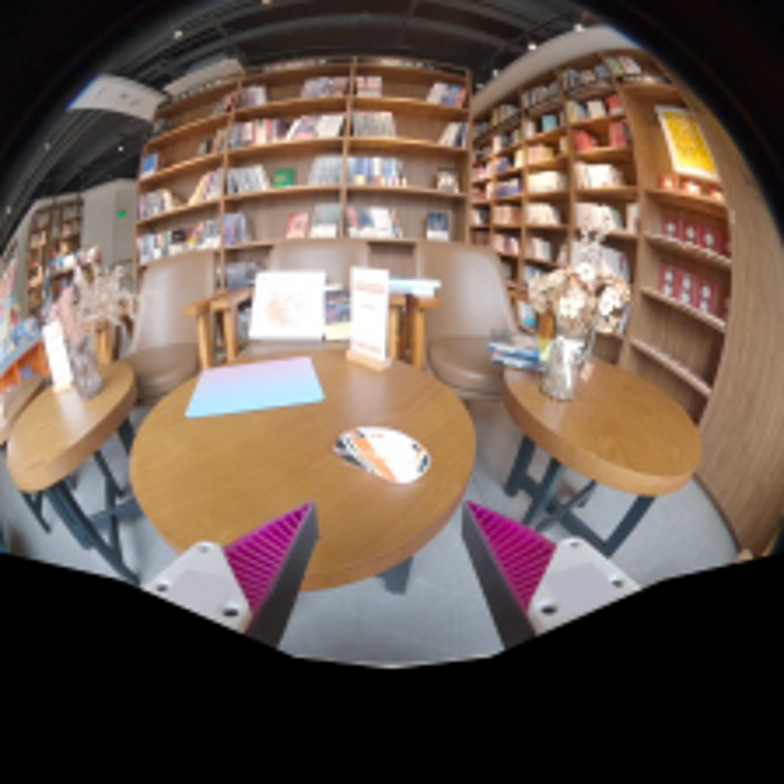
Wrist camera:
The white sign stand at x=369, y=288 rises 19.2 cm from the table.
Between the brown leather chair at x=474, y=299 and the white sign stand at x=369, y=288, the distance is 79.1 cm.
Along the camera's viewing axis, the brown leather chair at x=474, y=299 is 126.6 cm out.
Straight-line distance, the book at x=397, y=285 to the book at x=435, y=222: 138.0 cm.
